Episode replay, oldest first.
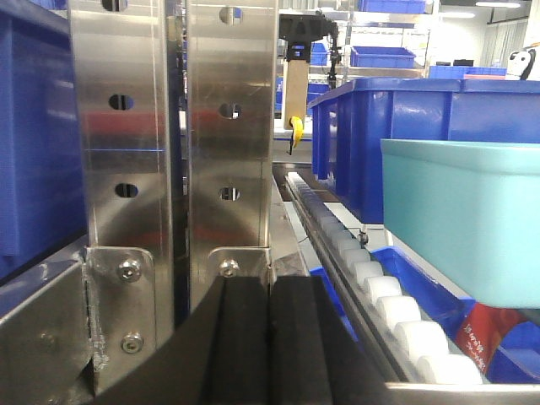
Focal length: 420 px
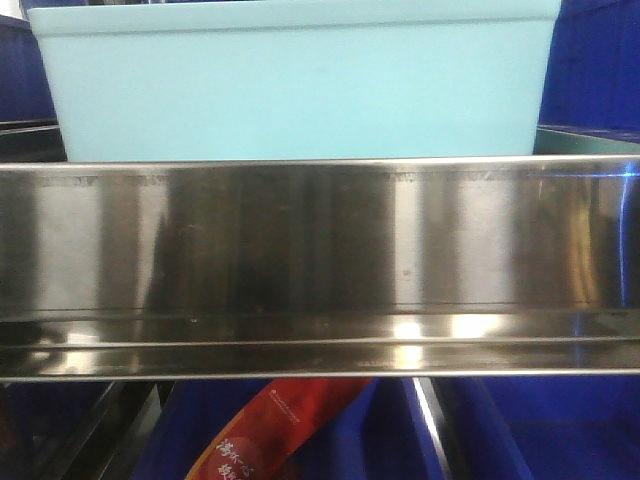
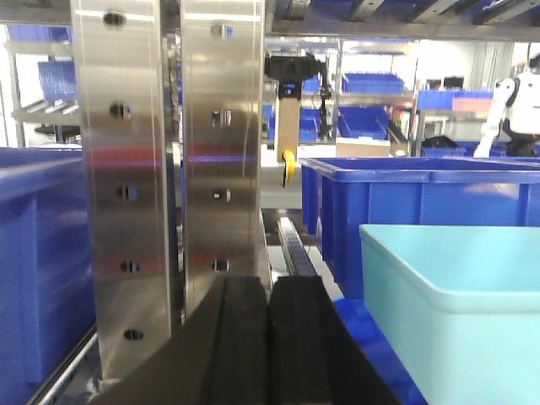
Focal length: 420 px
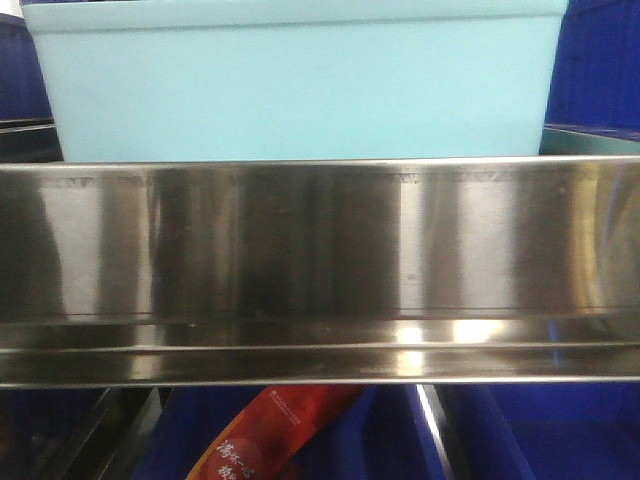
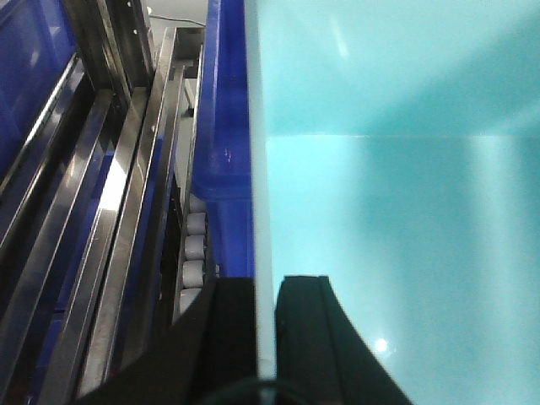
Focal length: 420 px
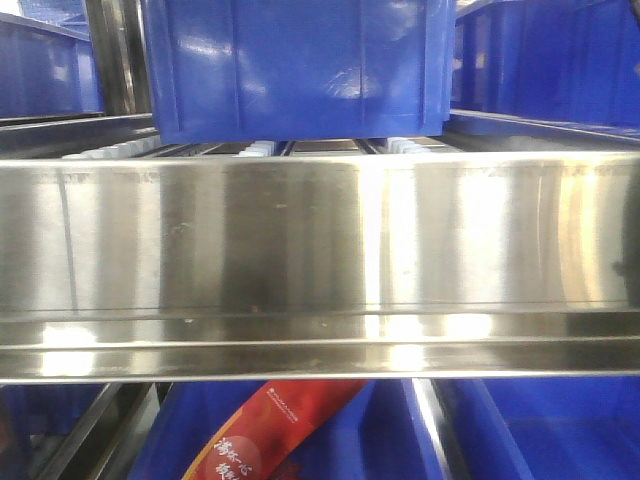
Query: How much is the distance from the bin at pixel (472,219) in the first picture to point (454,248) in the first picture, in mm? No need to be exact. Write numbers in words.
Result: Thirty-four millimetres
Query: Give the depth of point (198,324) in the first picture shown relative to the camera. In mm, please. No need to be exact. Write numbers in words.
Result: Ninety-three millimetres
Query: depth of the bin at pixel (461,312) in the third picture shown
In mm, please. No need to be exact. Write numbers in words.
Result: Two hundred eighty millimetres
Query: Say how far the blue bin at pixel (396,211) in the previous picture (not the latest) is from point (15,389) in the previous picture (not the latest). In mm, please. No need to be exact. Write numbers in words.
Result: Three hundred forty-nine millimetres
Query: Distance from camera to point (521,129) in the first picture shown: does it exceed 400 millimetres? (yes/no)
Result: Yes
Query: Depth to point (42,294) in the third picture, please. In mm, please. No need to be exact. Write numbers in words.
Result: Three hundred twelve millimetres
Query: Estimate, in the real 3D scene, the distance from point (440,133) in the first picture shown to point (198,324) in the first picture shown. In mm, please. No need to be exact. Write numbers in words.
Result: Four hundred fifty-five millimetres
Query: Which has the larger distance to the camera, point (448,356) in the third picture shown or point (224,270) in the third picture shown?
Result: Point (224,270) in the third picture shown
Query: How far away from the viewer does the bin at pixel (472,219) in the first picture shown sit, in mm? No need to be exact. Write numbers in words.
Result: Two hundred eighty-six millimetres
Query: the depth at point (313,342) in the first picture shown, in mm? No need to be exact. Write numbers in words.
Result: Eighty-seven millimetres
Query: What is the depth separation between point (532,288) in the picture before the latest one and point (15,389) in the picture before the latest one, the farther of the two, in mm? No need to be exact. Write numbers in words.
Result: One hundred forty-six millimetres
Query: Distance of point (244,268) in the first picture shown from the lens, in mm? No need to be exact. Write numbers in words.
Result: Two hundred forty-three millimetres
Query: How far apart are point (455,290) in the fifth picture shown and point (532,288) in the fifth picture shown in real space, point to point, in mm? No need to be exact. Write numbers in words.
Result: Forty millimetres
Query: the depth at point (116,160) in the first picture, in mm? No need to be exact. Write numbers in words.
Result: Two hundred thirty-two millimetres
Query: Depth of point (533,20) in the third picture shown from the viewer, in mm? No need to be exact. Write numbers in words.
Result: Nine hundred fifty millimetres
